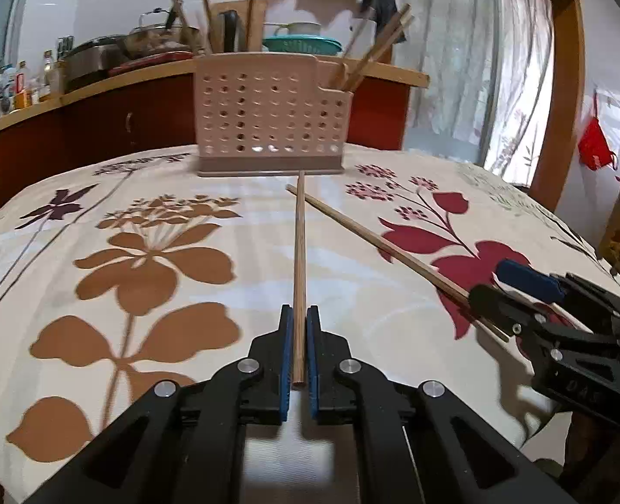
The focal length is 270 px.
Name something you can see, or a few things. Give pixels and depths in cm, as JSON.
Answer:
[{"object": "wooden chopstick", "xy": [299, 246], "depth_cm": 18.3}, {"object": "pink perforated utensil holder", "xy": [272, 116], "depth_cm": 26.5}]

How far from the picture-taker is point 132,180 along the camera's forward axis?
0.278 metres

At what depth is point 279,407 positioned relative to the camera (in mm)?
62

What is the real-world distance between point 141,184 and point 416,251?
304 millimetres

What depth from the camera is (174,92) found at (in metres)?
0.542

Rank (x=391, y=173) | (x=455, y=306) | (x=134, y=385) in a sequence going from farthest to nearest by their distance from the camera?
(x=391, y=173) > (x=455, y=306) > (x=134, y=385)

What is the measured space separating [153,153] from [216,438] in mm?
512

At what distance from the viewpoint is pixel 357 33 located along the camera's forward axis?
70.1 cm

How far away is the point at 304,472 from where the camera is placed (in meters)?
0.072

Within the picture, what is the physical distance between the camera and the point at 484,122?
3.912 ft

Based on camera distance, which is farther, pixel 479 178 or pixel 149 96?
pixel 149 96

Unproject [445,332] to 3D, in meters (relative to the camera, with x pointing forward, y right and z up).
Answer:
(0.131, 0.076, -0.045)

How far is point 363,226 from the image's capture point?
8.25 inches

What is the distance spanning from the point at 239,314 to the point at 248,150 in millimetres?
214

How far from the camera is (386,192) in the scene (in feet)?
0.961

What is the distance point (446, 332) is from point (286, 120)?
0.846 ft

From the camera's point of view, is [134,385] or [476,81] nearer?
[134,385]

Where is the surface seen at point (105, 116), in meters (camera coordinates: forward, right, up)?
(0.551, -0.616, 0.409)
